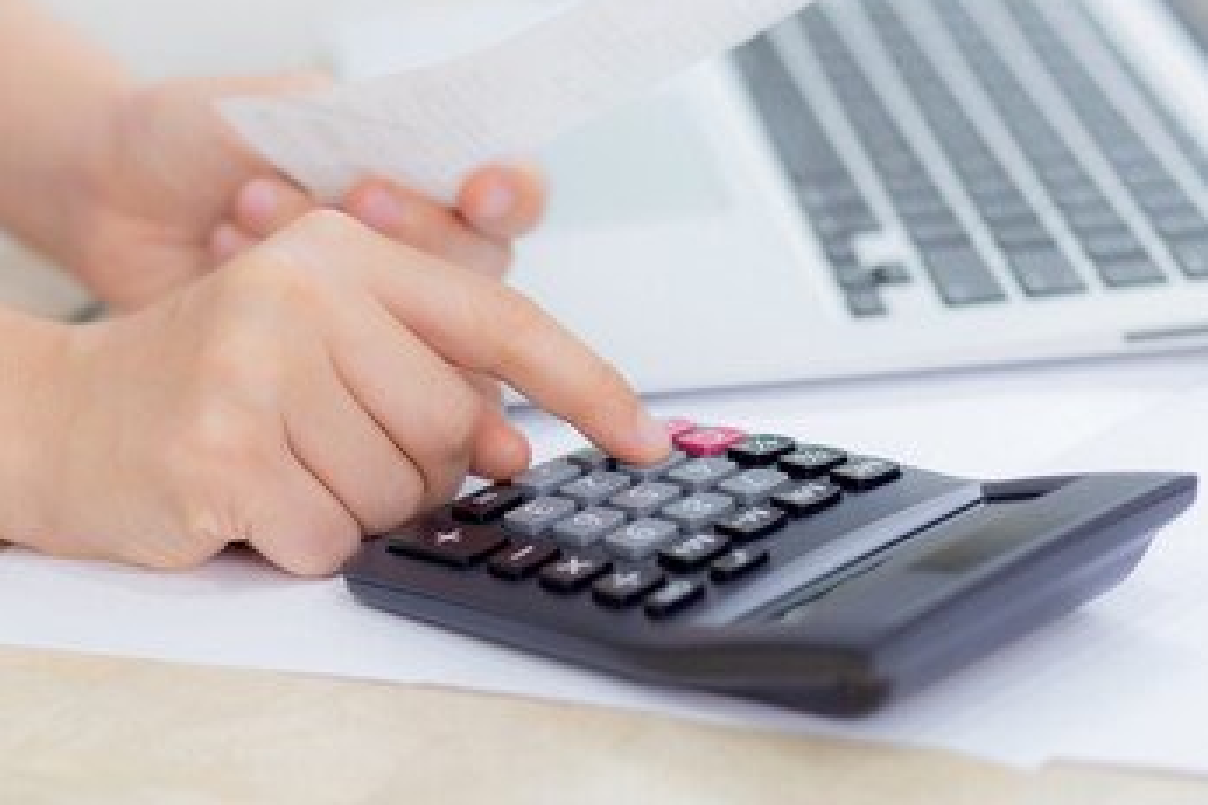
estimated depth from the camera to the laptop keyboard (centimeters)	86.0
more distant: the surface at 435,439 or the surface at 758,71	surface at 758,71
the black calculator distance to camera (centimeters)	62.6
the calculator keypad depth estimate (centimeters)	65.5
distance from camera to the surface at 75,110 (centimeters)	91.2
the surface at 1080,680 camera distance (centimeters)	60.6
